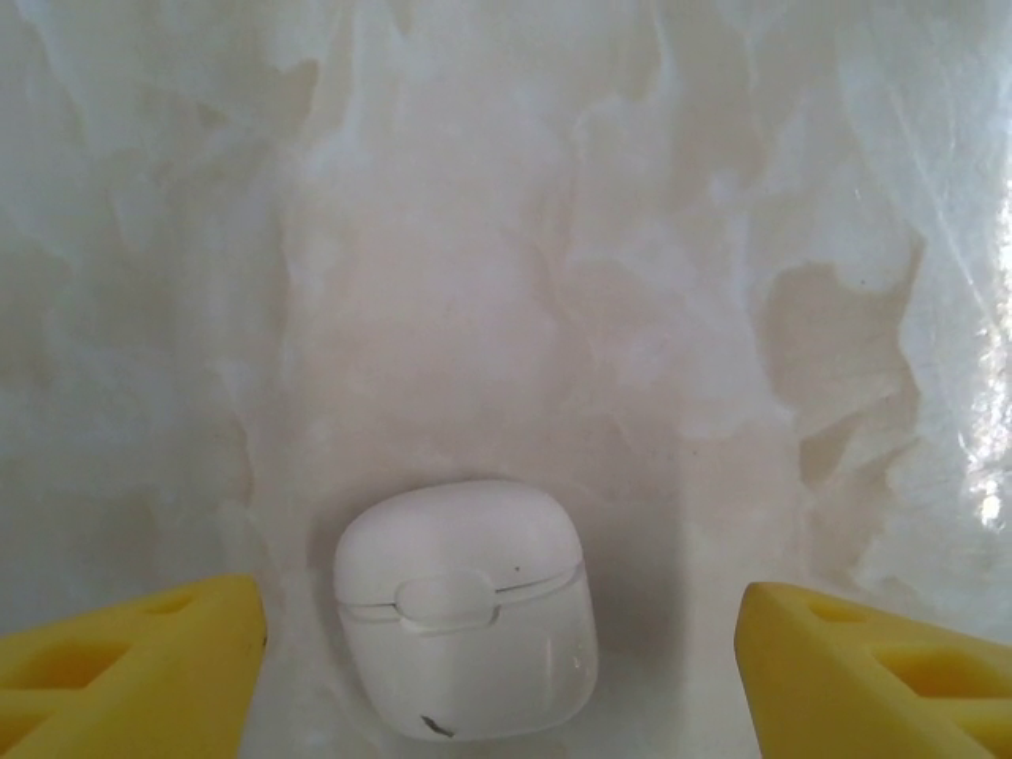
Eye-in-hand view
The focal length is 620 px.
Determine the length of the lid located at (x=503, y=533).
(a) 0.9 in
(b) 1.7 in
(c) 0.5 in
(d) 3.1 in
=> b
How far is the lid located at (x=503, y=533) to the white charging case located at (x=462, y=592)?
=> 0.5 in
